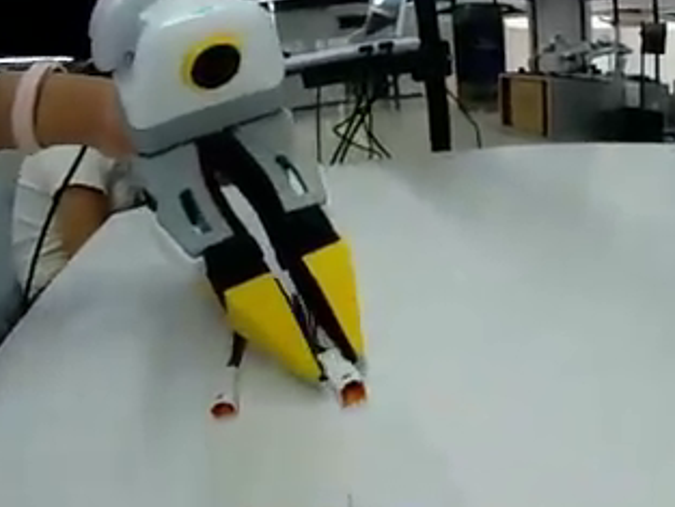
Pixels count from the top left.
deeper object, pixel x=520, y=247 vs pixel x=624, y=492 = Pixel x=520, y=247.
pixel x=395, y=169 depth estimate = 537mm.
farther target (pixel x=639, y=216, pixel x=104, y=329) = Pixel x=639, y=216.
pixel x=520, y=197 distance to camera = 390mm.
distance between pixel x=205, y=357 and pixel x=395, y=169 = 379mm.
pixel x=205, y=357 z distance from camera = 219mm.
